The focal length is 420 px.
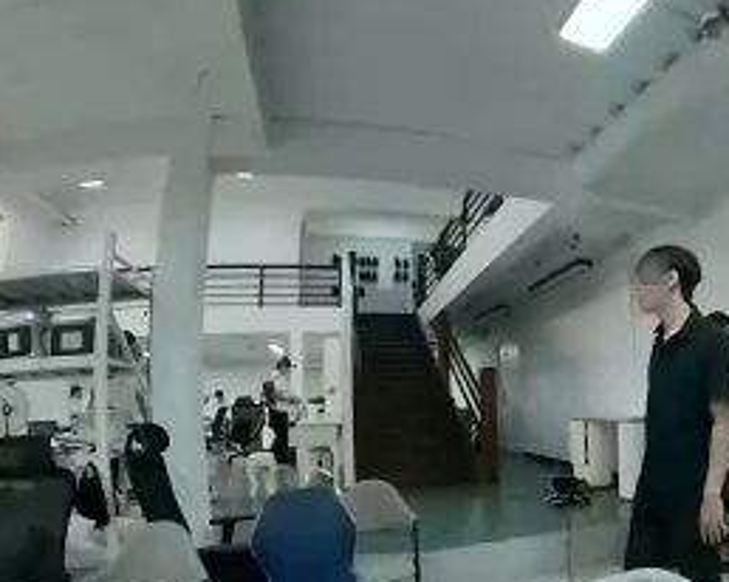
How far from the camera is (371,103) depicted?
8.222 ft

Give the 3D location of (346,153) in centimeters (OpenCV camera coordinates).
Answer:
(-12.7, -82.6, 270.5)

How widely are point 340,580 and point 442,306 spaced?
3.85 metres

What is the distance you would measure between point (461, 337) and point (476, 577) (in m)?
3.39

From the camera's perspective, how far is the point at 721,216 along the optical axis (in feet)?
8.40

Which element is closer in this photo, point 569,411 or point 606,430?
point 606,430

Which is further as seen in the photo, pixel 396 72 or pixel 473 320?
pixel 473 320

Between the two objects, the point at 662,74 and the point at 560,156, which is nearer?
the point at 662,74

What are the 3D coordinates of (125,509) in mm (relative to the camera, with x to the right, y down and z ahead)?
(-1312, 1037, 2027)

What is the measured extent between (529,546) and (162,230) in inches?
112.60

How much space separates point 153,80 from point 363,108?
1.14 meters

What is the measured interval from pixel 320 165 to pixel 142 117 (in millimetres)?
1111

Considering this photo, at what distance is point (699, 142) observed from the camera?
7.341ft

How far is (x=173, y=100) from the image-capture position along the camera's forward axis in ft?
8.18

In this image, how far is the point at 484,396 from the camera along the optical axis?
405.5cm

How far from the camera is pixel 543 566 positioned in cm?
211.0

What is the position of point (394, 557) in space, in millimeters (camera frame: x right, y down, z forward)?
(83, 1269, 1806)

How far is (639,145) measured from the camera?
2434 mm

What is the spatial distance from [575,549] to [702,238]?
2.62 metres

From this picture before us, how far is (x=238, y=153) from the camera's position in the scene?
8.672ft

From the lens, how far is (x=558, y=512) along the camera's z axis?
8.620 feet

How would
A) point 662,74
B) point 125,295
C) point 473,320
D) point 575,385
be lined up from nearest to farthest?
point 662,74 → point 125,295 → point 575,385 → point 473,320

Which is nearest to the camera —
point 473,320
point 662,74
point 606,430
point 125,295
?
point 662,74
